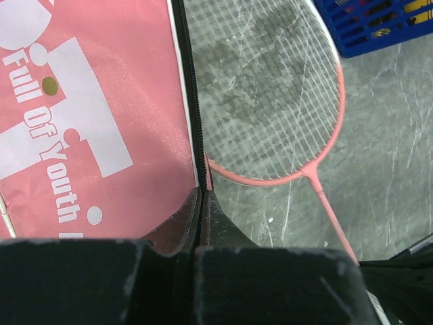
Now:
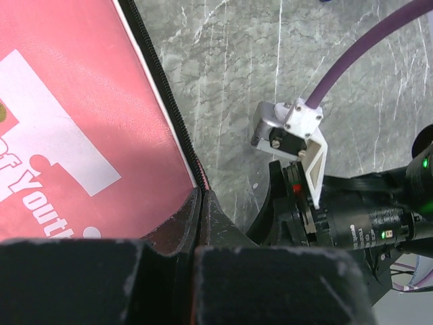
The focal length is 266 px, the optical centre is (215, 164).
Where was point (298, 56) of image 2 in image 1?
[318, 105]
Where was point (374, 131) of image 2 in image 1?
[387, 177]
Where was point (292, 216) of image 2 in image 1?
hidden
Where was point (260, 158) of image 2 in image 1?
[277, 194]
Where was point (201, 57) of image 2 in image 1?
[232, 102]
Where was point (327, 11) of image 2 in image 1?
[347, 66]
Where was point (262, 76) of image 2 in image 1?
[285, 121]
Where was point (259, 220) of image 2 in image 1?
hidden
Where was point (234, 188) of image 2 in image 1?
[251, 220]
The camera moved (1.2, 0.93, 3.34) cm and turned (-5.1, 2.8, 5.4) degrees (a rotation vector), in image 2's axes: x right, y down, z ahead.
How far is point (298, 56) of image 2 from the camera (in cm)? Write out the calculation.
Match in image 1: (318, 105)
Lens distortion: small
With the camera's turn undone = (318, 105) rotated by (5.1, -2.8, -5.4) degrees = (299, 72)
Disparity in y = 72 − 56 = 16 px
Pixels from centre = 72 − 164 = -92 px
Depth = (focal length × move down − pixels from centre × move ahead) / disparity = (266 × 0.93 − (-92) × 3.34) / 16 = (247.38 − (-307.28)) / 16 = 554.66 / 16 = 34.7 cm
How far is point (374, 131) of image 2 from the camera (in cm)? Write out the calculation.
Match in image 1: (387, 177)
Lens distortion: small
With the camera's turn undone = (387, 177) rotated by (5.1, -2.8, -5.4) degrees = (369, 138)
Disparity in y = 138 − 131 = 7 px, too small to triangulate
Estimated depth ≈ 43.0 cm
